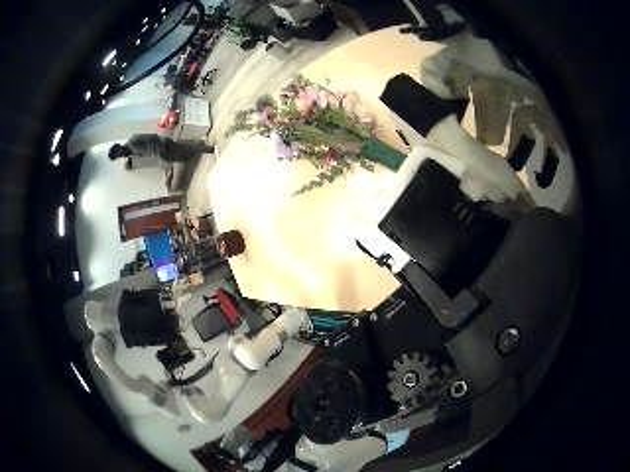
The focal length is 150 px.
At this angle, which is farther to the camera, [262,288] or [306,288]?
[262,288]

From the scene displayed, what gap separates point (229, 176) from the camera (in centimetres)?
60.0

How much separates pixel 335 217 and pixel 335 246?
0.08 metres

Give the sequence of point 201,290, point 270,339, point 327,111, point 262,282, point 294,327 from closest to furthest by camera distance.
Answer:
point 327,111
point 270,339
point 294,327
point 262,282
point 201,290

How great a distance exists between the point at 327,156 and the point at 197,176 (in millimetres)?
3428

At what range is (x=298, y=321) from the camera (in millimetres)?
572

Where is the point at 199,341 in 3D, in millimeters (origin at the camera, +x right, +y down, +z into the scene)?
(-1640, 1620, 1538)

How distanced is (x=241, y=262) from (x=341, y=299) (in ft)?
1.75

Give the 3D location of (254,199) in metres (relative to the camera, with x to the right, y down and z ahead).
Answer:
(-0.208, -0.124, 0.533)

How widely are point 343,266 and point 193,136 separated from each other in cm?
316.6

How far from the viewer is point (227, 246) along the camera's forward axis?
0.58m

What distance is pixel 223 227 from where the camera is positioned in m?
0.74

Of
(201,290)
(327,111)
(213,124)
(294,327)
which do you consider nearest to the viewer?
(327,111)

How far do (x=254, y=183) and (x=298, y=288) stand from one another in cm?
41.2

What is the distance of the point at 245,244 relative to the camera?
0.65m

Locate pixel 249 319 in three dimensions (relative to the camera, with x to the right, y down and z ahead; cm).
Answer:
(-66.1, 94.4, 139.5)

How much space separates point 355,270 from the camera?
0.38 metres

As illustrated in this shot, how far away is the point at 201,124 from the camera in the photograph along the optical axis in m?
1.77

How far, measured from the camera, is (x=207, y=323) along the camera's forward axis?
65.47 inches

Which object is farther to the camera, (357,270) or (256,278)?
(256,278)

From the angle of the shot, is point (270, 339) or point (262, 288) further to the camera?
point (262, 288)

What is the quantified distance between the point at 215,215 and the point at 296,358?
1832 mm

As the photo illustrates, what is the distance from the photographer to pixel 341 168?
1.056 feet
